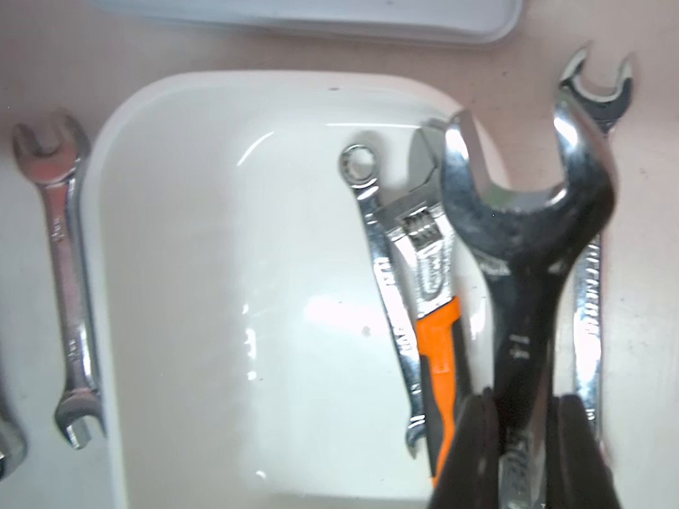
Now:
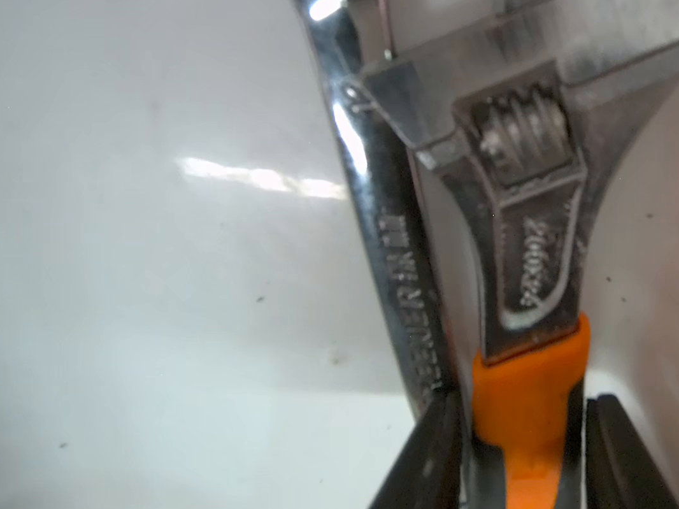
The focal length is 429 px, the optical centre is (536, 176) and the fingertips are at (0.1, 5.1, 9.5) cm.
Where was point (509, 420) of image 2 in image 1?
[430, 343]
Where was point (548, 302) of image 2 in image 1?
[441, 292]
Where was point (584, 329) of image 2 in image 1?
[455, 301]
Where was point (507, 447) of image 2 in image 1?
[430, 356]
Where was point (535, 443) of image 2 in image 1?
[441, 353]
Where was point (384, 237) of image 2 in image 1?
[380, 266]
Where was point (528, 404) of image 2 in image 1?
[436, 335]
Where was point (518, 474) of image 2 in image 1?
[437, 370]
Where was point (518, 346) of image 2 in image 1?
[430, 310]
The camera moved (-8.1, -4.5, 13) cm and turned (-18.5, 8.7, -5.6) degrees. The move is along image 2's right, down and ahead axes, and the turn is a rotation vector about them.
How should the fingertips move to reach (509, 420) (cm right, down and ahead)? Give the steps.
Match in image 1: (430, 343)
Lens distortion: small
Without the rotation = (430, 343) rotated by (18.5, -8.7, 5.6) degrees = (358, 187)
Parallax in y = 187 - 420 = -233 px
Pixels from centre = 187 - 176 = 11 px
Depth = (focal length * move down - pixels from centre * move ahead) / parallax = (429 * (-4.5) - 11 * 13) / (-233) = (-1930.5 - 143) / (-233) = -2073.5 / (-233) = 8.9 cm
Right of the camera: about -0.5 cm
Down from the camera: about 4.7 cm
From the fingertips = (right, down, depth) - fingertips = (-0.5, 4.7, 8.9) - (0.1, 5.1, 9.5) = (-0.6, -0.4, -0.6) cm
Between the fingers? yes
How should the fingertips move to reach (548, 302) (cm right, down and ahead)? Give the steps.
Match in image 1: (441, 292)
Lens distortion: small
Without the rotation = (441, 292) rotated by (18.5, -8.7, 5.6) degrees = (369, 140)
Parallax in x = 369 - 548 = -179 px
Pixels from centre = 369 - 536 = -167 px
Depth = (focal length * move right - pixels from centre * move ahead) / parallax = (429 * (-8.1) - (-167) * 13) / (-179) = (-3474.9 - (-2171)) / (-179) = -1303.9 / (-179) = 7.3 cm
Right of the camera = (x - centre x) * depth / focal length = (548 - 536) * 7.3 / 429 = 0.2 cm
Down from the camera = (y - centre y) * depth / focal length = (302 - 176) * 7.3 / 429 = 2.1 cm
From the fingertips = (right, down, depth) - fingertips = (0.2, 2.1, 7.3) - (0.1, 5.1, 9.5) = (0.1, -3.0, -2.2) cm
Between the fingers? no
